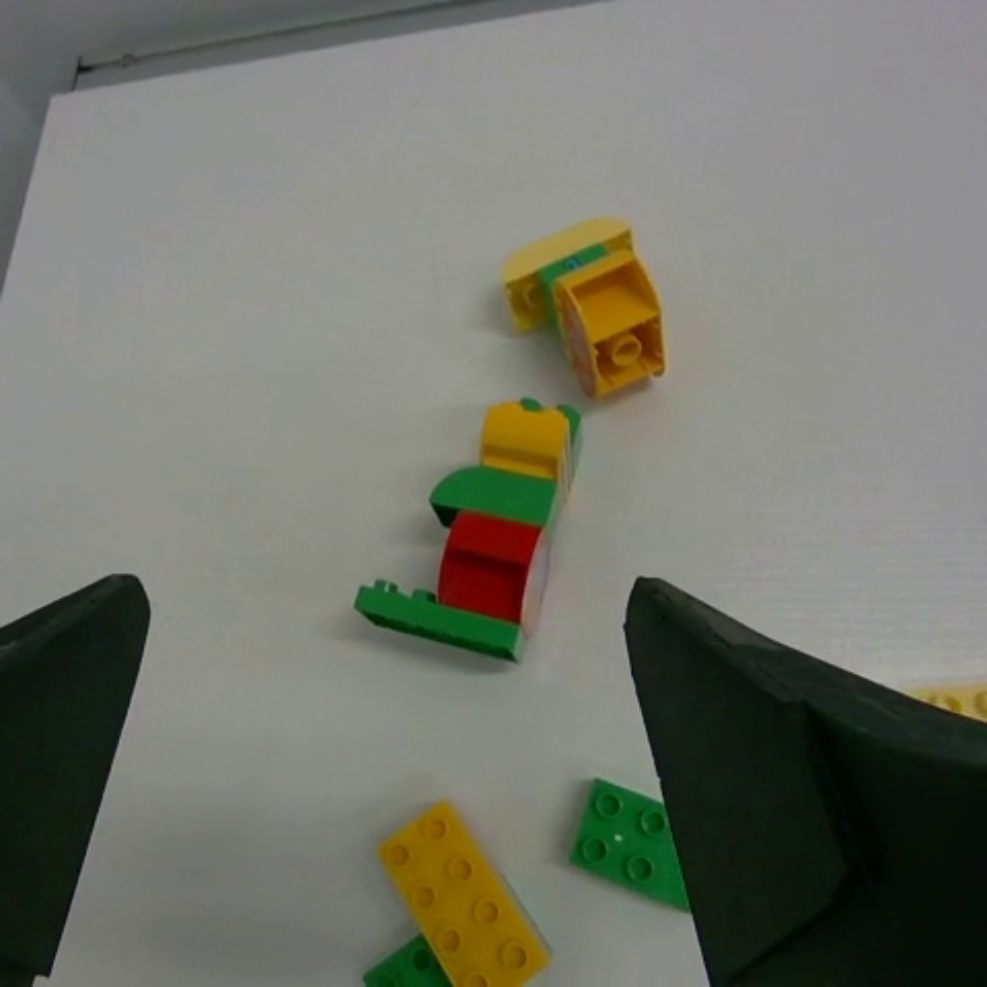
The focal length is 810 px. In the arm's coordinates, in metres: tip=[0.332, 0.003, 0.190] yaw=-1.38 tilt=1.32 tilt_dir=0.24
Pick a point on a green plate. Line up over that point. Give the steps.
Green plate: at (634, 839)
Where the gripper would land: (499, 739)
Error right in the image: about 0.049 m
Error up in the image: about -0.039 m
Image right, in the arm's axes = (cos(yaw), sin(yaw)) = (cos(-1.38), sin(-1.38)) = (0.190, -0.982)
Image up, in the arm's axes = (-sin(yaw), cos(yaw)) = (0.982, 0.190)
Move = error right * image right + error up * image up = 0.049 * (0.190, -0.982) + (-0.039) * (0.982, 0.190) = (-0.029, -0.056) m
Goal = tip + move = (0.332, 0.003) + (-0.029, -0.056) = (0.303, -0.053) m
Length of the move = sqrt((-0.029)^2 + (-0.056)^2) = 0.063 m
Already lined up (within 0.02 m)? 0.063 >= 0.02, so no
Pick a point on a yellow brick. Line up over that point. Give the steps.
Yellow brick: at (597, 313)
Where the gripper would land: (499, 739)
Error right in the image: about 0.054 m
Error up in the image: about 0.161 m
Image right, in the arm's axes = (cos(yaw), sin(yaw)) = (cos(-1.38), sin(-1.38)) = (0.190, -0.982)
Image up, in the arm's axes = (-sin(yaw), cos(yaw)) = (0.982, 0.190)
Move = error right * image right + error up * image up = 0.054 * (0.190, -0.982) + 0.161 * (0.982, 0.190) = (0.168, -0.022) m
Goal = tip + move = (0.332, 0.003) + (0.168, -0.022) = (0.500, -0.019) m
Length of the move = sqrt(0.168^2 + (-0.022)^2) = 0.169 m
Already lined up (within 0.02 m)? 0.169 >= 0.02, so no
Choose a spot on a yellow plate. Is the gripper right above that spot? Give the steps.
Yellow plate: at (463, 891)
Where the gripper would land: (499, 739)
Error right in the image: about -0.012 m
Error up in the image: about -0.055 m
Image right, in the arm's axes = (cos(yaw), sin(yaw)) = (cos(-1.38), sin(-1.38)) = (0.190, -0.982)
Image up, in the arm's axes = (-sin(yaw), cos(yaw)) = (0.982, 0.190)
Move = error right * image right + error up * image up = -0.012 * (0.190, -0.982) + (-0.055) * (0.982, 0.190) = (-0.056, 0.001) m
Goal = tip + move = (0.332, 0.003) + (-0.056, 0.001) = (0.276, 0.004) m
Length of the move = sqrt((-0.056)^2 + 0.001^2) = 0.056 m
Lined up (within 0.02 m)? 0.056 >= 0.02, so no
